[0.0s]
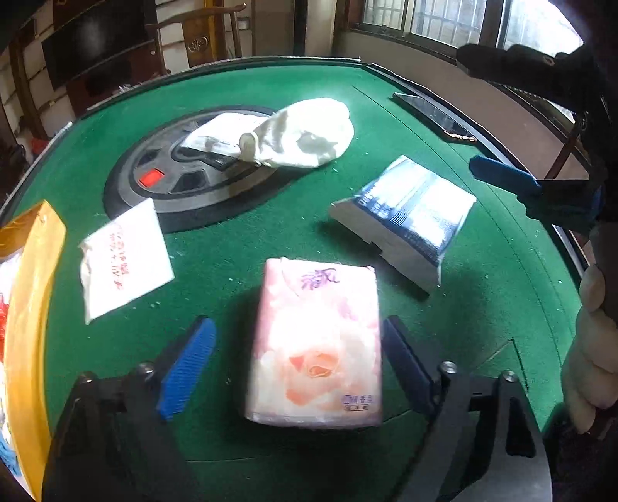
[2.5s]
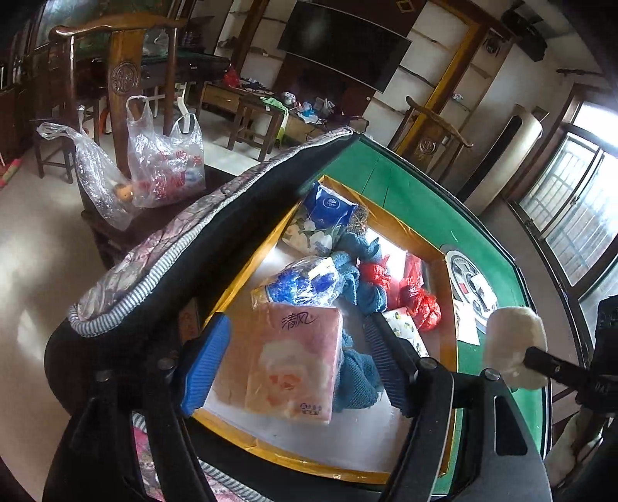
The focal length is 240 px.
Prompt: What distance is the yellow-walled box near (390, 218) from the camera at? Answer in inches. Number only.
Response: 12.6

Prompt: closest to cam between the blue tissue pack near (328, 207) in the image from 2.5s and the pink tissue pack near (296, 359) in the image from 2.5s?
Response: pink tissue pack

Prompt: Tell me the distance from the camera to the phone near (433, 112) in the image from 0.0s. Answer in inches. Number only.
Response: 11.6

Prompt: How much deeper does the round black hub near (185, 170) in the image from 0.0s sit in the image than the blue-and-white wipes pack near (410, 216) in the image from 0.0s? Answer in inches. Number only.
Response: 2.1

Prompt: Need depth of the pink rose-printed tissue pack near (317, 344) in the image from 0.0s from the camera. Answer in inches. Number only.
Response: 3.5

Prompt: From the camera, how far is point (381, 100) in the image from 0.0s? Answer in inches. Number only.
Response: 12.7

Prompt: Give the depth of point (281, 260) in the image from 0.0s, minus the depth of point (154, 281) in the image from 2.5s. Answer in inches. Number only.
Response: -2.0

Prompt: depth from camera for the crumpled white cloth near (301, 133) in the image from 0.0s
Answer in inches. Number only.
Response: 6.4

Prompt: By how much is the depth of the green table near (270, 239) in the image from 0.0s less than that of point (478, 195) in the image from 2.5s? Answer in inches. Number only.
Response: 60.5

